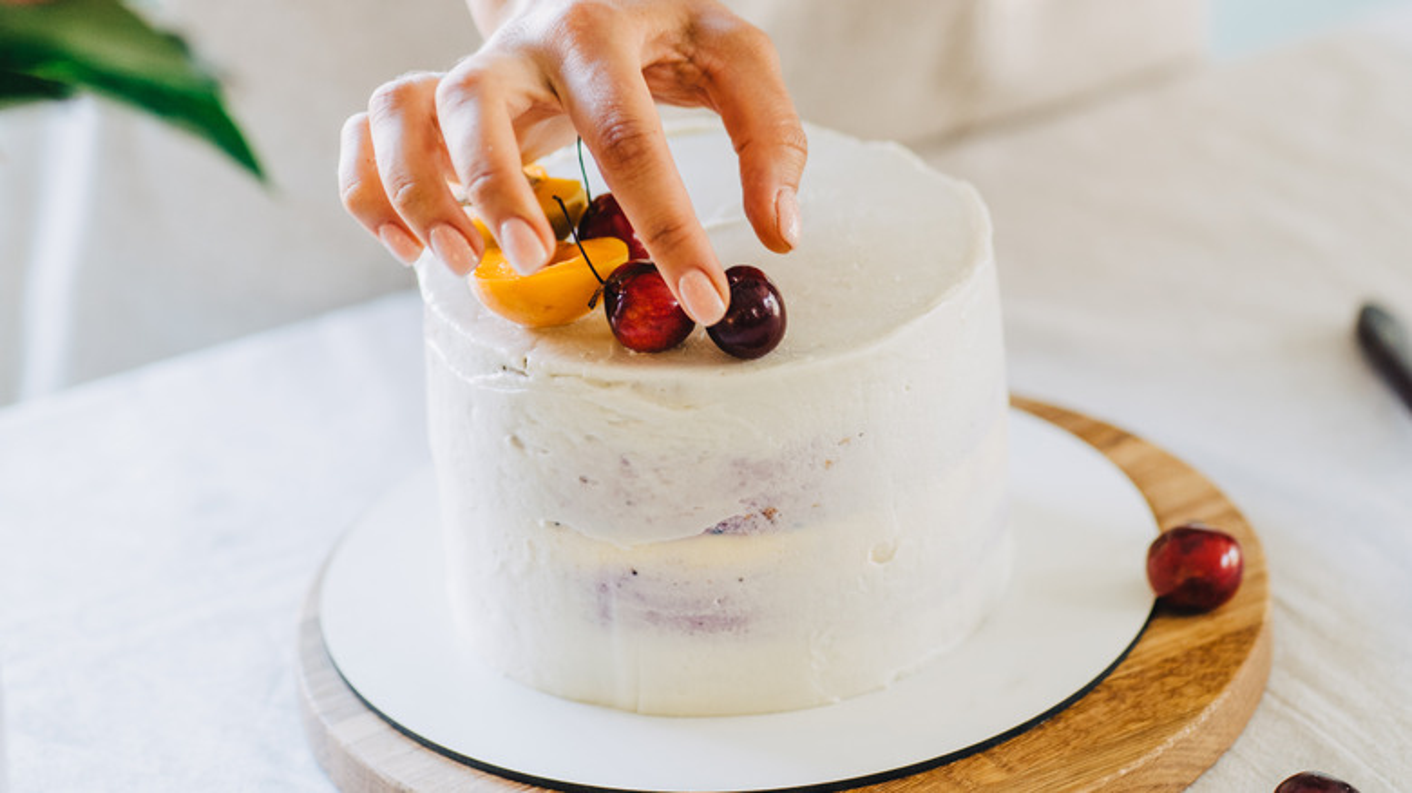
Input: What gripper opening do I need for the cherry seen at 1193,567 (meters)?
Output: 0.023 meters
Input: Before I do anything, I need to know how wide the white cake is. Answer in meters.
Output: 0.157 meters
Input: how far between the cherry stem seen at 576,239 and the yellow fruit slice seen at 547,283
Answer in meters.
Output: 0.020 meters
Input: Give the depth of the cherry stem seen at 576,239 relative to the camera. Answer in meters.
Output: 0.554 meters
